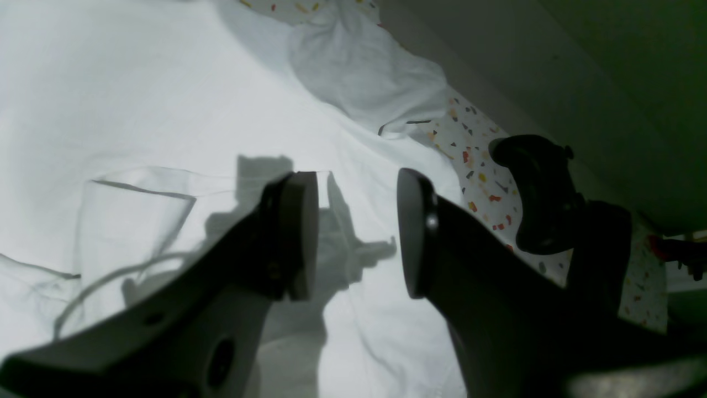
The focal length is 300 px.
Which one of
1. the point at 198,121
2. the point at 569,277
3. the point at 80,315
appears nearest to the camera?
the point at 80,315

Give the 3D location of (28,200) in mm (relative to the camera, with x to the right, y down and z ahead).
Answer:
(-191, 1, 175)

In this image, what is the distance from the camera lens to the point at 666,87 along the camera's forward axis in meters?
0.34

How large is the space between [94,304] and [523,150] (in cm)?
40.7

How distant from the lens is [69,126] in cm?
19.5

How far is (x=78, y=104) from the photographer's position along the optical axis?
0.20 meters

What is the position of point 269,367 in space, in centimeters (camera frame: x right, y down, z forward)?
(-5.4, 11.0, 19.8)

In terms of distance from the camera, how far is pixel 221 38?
0.26 meters

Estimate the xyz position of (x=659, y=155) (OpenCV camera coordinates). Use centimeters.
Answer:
(41.8, -6.0, 40.7)

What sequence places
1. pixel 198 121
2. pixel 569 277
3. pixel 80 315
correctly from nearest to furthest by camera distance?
1. pixel 80 315
2. pixel 198 121
3. pixel 569 277

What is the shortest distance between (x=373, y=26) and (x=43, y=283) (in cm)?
34.3

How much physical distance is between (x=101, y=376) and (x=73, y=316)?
17.9cm

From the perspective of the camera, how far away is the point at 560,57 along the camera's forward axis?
14.31 inches

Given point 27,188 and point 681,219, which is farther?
point 681,219

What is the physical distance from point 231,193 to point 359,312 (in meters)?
0.13

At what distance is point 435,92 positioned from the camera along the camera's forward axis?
1.066ft

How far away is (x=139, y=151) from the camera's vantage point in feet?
0.68

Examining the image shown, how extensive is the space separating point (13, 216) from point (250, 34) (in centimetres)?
21.0

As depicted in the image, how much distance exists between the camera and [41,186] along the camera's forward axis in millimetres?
180

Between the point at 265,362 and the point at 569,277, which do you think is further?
the point at 569,277

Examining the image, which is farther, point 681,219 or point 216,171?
point 681,219

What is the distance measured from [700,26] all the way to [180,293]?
19.29 inches

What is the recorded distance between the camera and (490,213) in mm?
324
